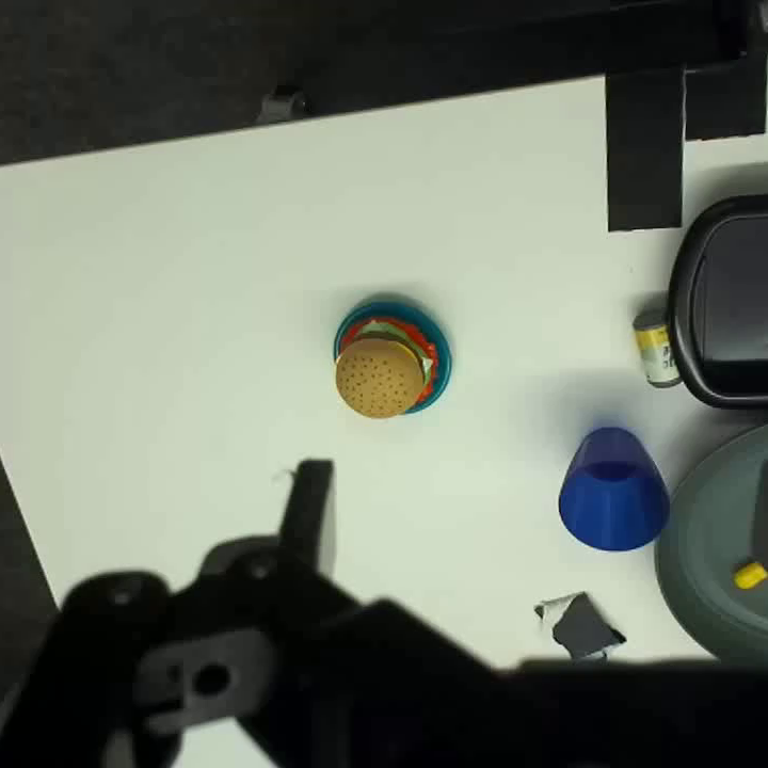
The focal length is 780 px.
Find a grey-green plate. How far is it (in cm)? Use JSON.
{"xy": [746, 625], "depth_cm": 66.3}
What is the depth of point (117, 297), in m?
0.696
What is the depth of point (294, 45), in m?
1.390
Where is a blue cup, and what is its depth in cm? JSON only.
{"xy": [613, 494], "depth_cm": 56.6}
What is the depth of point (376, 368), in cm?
59.0
